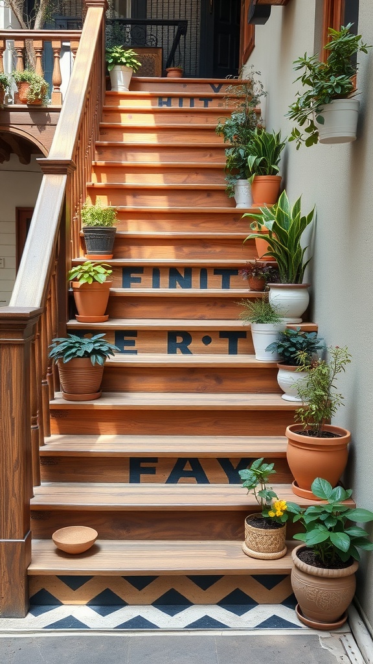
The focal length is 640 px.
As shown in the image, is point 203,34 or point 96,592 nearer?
point 96,592

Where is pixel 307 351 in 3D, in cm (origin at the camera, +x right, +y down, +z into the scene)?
(53, 8, 279)

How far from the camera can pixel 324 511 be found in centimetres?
213

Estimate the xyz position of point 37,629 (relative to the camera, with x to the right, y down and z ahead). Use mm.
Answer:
(-480, 961, 2055)

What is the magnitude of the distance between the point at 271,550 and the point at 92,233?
196 centimetres

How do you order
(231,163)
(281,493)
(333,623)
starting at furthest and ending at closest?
(231,163)
(281,493)
(333,623)

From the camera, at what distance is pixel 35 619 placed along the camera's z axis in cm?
211

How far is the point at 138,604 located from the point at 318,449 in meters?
0.83

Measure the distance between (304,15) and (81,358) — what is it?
89.9 inches

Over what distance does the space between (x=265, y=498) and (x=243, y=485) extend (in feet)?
0.32

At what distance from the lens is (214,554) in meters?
2.30

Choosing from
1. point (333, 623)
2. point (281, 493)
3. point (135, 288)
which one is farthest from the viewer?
point (135, 288)

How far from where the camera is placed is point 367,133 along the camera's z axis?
2.25 meters

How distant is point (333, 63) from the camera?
2.29 meters

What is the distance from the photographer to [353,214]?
2.47 m

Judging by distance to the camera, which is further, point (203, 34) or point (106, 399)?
point (203, 34)

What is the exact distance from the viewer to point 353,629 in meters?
2.07

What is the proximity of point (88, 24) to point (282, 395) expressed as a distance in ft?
9.83

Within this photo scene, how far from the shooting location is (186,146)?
4535mm

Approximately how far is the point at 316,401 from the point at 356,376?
175mm

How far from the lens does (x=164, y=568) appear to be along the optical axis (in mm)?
2176

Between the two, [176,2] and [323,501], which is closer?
[323,501]

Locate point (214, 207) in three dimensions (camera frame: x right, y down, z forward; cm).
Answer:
(18, -78, 398)
